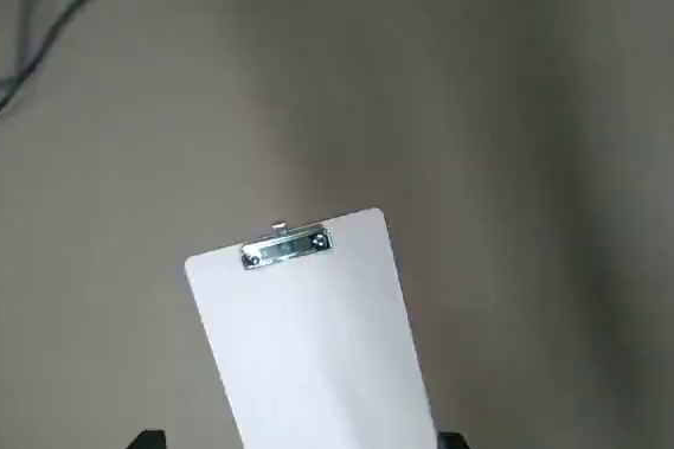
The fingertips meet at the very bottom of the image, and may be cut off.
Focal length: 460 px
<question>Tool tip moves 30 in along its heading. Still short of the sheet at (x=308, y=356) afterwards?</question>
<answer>no</answer>
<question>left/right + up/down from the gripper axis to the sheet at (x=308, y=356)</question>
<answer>left 0.8 in, down 2.8 in</answer>
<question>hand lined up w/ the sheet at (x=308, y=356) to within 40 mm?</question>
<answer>no</answer>
